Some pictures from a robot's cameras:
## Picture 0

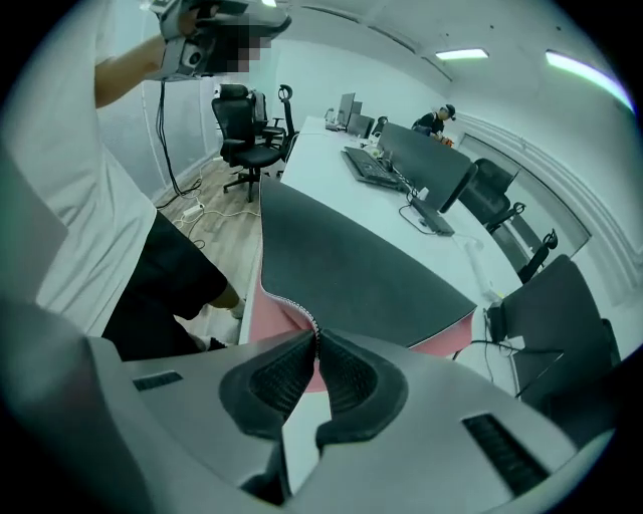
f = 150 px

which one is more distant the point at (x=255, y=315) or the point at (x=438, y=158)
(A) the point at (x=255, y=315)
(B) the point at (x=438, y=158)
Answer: B
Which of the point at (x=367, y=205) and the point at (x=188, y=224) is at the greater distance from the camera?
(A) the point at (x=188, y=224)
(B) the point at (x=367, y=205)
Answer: A
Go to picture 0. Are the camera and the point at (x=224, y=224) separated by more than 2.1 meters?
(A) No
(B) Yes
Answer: A
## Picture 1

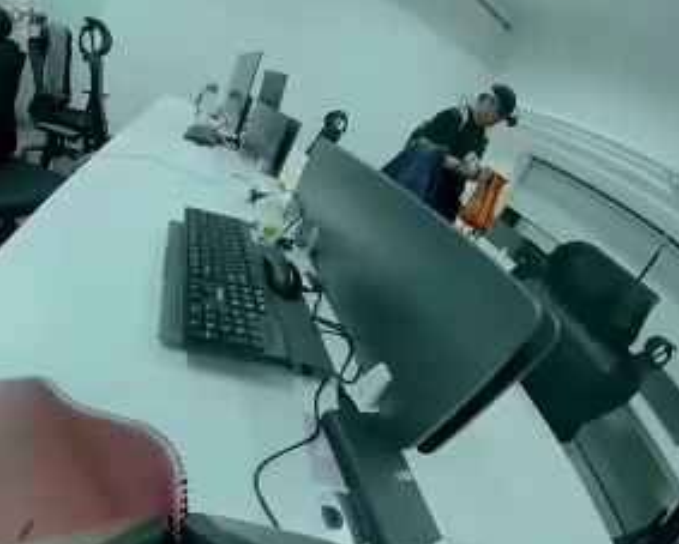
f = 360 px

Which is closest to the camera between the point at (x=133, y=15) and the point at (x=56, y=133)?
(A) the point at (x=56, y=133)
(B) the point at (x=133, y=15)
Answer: A
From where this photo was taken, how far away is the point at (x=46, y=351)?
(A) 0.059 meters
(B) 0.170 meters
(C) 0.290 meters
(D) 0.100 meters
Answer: C
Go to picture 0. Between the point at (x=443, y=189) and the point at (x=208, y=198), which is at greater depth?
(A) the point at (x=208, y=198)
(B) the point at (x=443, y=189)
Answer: A
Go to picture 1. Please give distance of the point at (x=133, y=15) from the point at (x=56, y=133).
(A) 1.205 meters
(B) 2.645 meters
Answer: B
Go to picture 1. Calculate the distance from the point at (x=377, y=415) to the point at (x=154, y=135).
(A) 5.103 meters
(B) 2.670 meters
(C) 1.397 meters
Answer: C
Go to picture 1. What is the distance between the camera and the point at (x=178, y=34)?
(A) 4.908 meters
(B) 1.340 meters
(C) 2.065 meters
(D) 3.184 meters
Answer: D
